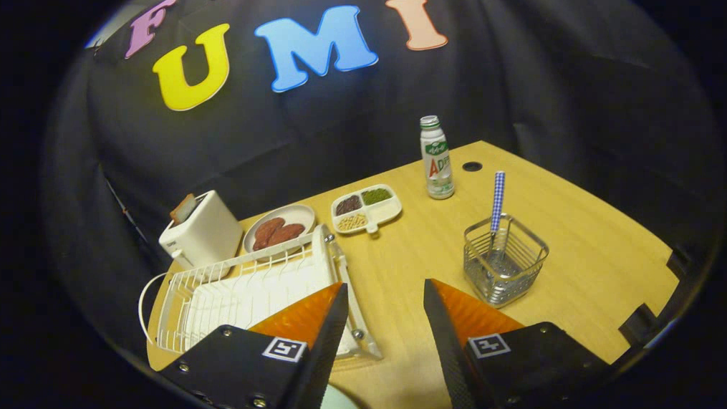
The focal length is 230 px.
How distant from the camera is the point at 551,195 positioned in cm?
36.1

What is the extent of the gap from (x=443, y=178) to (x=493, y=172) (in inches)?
6.74

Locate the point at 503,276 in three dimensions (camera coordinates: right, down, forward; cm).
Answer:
(13.9, 8.7, 19.7)

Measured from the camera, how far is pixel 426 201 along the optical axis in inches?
19.36

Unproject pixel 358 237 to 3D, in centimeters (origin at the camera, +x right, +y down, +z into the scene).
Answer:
(-1.1, 7.4, 45.7)

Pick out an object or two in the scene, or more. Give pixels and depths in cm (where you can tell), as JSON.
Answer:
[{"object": "white toaster", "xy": [200, 233], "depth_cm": 40.2}, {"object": "small bottle", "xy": [437, 158], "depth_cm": 42.2}, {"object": "white wire dish rack", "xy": [237, 286]}, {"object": "small metal wire basket", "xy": [505, 263]}, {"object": "wooden table", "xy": [587, 248]}, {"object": "spoon", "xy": [498, 201], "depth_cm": 22.9}]

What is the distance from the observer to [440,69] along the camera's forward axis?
0.664 m

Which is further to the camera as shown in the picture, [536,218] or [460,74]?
[460,74]

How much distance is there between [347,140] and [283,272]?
496 millimetres

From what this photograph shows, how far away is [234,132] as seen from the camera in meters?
0.617

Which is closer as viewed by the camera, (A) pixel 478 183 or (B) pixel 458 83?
(A) pixel 478 183

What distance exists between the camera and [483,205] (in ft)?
1.379

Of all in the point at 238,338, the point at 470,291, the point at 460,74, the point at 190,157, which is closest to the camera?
the point at 238,338

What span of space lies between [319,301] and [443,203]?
40.0 cm

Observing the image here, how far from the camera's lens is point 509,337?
6.4 centimetres

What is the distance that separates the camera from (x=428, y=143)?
411mm

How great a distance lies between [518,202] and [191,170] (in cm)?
91.3

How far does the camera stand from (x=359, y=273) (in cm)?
37.4
